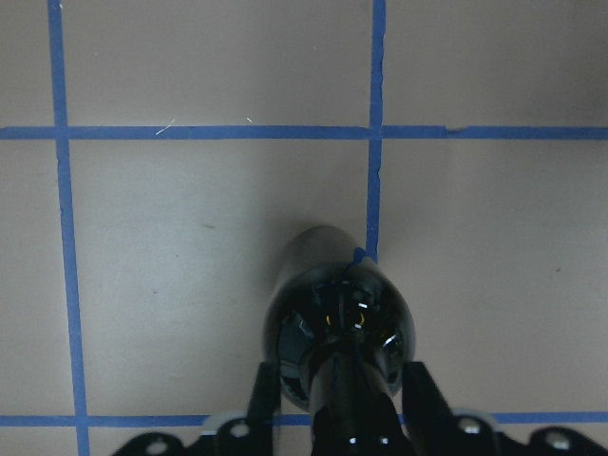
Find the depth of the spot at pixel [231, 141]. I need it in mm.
approximately 338 mm
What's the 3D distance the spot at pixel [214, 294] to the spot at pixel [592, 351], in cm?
approximately 31.8 cm
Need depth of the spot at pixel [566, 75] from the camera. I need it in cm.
approximately 33.4 cm
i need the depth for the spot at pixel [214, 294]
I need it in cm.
approximately 35.6 cm
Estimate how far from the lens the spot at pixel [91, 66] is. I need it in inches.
approximately 13.0 in
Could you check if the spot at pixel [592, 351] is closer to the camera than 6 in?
nope
